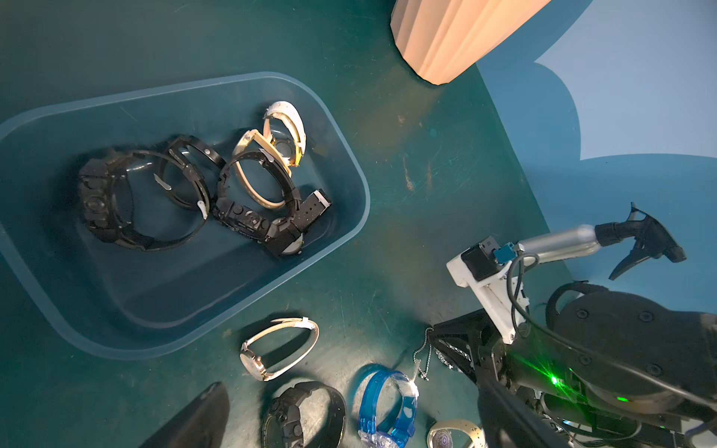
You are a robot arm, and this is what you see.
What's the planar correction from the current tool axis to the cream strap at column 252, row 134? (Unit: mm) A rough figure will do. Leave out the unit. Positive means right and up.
(-98, 61)
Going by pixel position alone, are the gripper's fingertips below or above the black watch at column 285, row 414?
Above
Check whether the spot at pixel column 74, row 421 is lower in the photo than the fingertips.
Yes
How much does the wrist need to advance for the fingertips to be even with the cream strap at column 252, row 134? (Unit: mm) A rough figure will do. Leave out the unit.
194
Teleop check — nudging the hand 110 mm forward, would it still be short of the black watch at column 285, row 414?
No
